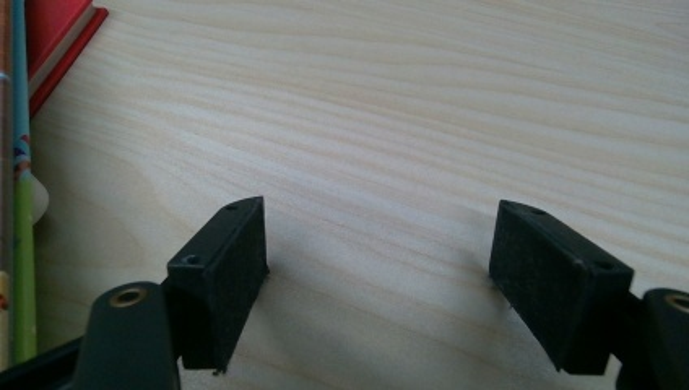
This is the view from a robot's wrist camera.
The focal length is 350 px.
Depth of the spot at pixel (41, 244) from the viewer?
[A] 8.3 in [B] 2.1 in [C] 1.1 in [D] 4.2 in
D
Quick one: depth of the spot at pixel (468, 212)?
[A] 2.3 in [B] 4.6 in
B
What depth does the camera see the spot at pixel (504, 197) at?
[A] 2.4 in [B] 18.7 in [C] 4.7 in [D] 9.4 in
C
Depth-wise, which is further back, the spot at pixel (203, 264) or the spot at pixel (585, 177)?
[A] the spot at pixel (203, 264) [B] the spot at pixel (585, 177)
B
Would you say the spot at pixel (150, 241) sits under 2.2 in away from the camera?
[A] Yes [B] No
B
